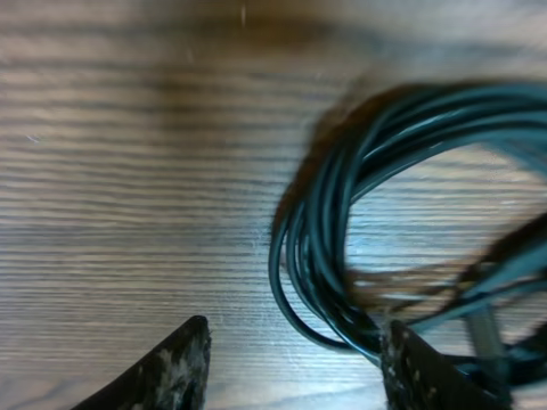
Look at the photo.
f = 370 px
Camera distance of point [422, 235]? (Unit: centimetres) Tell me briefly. The distance between the lens and point [422, 235] is 13.2 cm.
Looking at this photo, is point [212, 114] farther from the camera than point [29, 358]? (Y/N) N.
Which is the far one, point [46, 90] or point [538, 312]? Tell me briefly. Checking point [46, 90] against point [538, 312], the farther from the camera turns out to be point [538, 312].
